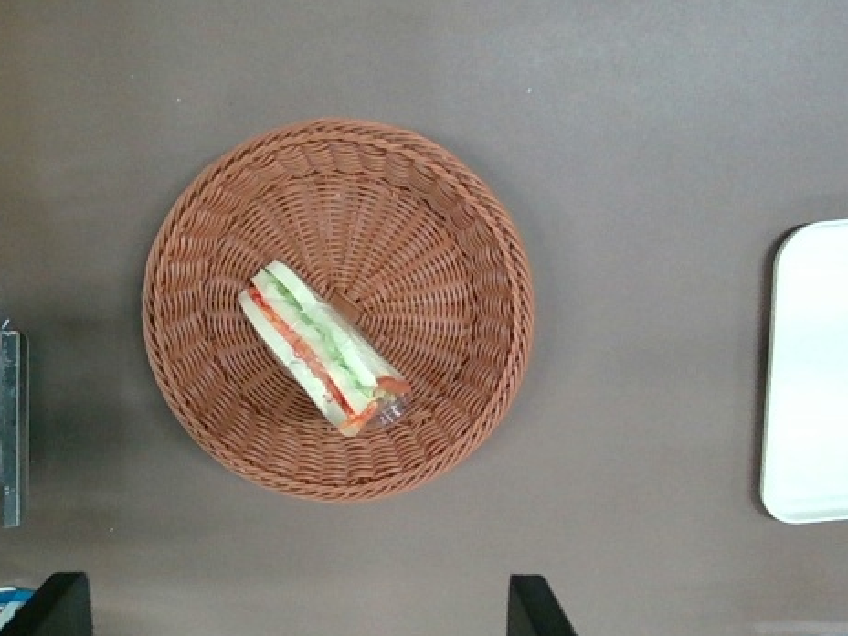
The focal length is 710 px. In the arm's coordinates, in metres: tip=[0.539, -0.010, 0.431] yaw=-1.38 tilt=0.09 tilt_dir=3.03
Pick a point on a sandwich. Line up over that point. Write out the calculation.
Sandwich: pixel (320, 351)
Spot straight below the gripper: (352, 295)
Gap right in the image ≈ -0.020 m
Gap up in the image ≈ -0.027 m
Image right, in the arm's axes = (cos(yaw), sin(yaw)) = (cos(-1.38), sin(-1.38)) = (0.190, -0.982)
Image up, in the arm's axes = (-sin(yaw), cos(yaw)) = (0.982, 0.190)
Move = gap right · image right + gap up · image up = -0.020 · (0.190, -0.982) + (-0.027) · (0.982, 0.190) = (-0.030, 0.015) m
Goal = tip + move = (0.539, -0.010) + (-0.030, 0.015) = (0.509, 0.005) m
Length of the move = √((-0.030)² + 0.015²) = 0.034 m
Lined up already (within 0.02 m)? 0.034 ≥ 0.02, so no
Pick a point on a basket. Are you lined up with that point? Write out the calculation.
Basket: pixel (209, 276)
Spot straight below the gripper: (352, 295)
Gap right in the image ≈ -0.114 m
Gap up in the image ≈ 0.016 m
Image right, in the arm's axes = (cos(yaw), sin(yaw)) = (cos(-1.38), sin(-1.38)) = (0.190, -0.982)
Image up, in the arm's axes = (-sin(yaw), cos(yaw)) = (0.982, 0.190)
Move = gap right · image right + gap up · image up = -0.114 · (0.190, -0.982) + 0.016 · (0.982, 0.190) = (-0.006, 0.115) m
Goal = tip + move = (0.539, -0.010) + (-0.006, 0.115) = (0.533, 0.105) m
Length of the move = √((-0.006)² + 0.115²) = 0.115 m
Lined up (within 0.02 m)? 0.115 ≥ 0.02, so no
